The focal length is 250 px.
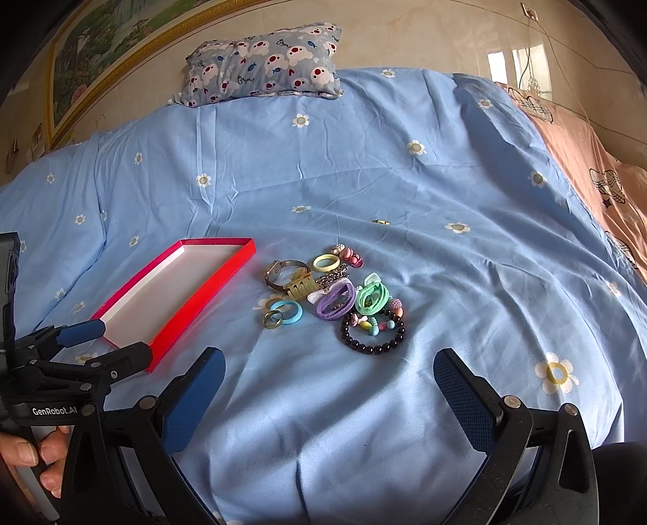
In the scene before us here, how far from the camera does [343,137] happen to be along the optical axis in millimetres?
589

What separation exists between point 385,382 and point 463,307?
123mm

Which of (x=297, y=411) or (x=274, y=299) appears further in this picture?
(x=274, y=299)

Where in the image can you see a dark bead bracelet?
(372, 333)

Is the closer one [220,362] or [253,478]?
[220,362]

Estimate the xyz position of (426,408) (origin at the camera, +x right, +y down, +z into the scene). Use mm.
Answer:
(73, 99, 158)

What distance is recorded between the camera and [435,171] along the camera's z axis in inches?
20.66

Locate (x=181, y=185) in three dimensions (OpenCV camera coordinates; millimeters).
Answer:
(-445, -277, 618)

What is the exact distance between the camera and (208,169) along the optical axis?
0.617 metres

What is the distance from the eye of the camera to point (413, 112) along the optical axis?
0.552 meters

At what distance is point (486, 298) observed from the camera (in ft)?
0.786

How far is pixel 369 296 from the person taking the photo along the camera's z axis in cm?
26.5

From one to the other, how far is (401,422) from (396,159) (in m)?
0.586

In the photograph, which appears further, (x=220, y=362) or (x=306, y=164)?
(x=306, y=164)

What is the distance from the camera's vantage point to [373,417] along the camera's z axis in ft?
0.516

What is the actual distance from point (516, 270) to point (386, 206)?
1.002ft

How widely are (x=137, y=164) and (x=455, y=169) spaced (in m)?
0.992

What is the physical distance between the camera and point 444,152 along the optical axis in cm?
53.5
